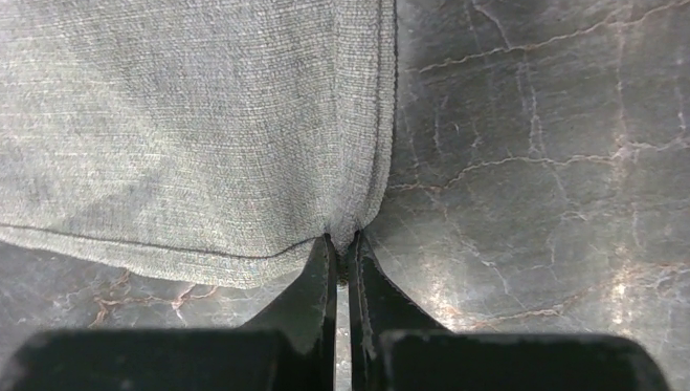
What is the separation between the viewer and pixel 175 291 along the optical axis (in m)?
0.200

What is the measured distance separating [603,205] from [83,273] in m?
0.217

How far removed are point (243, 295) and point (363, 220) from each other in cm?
7.2

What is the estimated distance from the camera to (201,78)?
0.133 m

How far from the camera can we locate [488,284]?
0.476ft

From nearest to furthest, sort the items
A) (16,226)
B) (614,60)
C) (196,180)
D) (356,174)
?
(614,60)
(356,174)
(196,180)
(16,226)

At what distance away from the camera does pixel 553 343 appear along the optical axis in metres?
0.034

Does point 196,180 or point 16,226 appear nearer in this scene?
point 196,180

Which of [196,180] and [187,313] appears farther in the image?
[187,313]

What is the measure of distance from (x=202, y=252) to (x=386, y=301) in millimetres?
100

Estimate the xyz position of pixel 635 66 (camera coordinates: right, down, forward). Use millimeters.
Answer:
(64, -29, 99)

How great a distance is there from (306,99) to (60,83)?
8.5cm

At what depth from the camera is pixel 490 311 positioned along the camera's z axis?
0.151 meters

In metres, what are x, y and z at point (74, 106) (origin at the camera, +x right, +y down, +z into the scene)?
(-0.090, -0.030, 0.152)

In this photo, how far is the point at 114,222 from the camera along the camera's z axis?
176 millimetres

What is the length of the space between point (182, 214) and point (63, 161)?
0.049 metres

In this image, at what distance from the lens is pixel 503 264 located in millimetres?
139

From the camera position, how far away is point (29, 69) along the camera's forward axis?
14.8cm

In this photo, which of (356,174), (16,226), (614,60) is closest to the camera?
(614,60)

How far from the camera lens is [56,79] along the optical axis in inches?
5.80

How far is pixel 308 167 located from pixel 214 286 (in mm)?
80

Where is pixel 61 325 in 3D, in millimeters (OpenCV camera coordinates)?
(-158, 72, 251)

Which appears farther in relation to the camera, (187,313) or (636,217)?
(187,313)
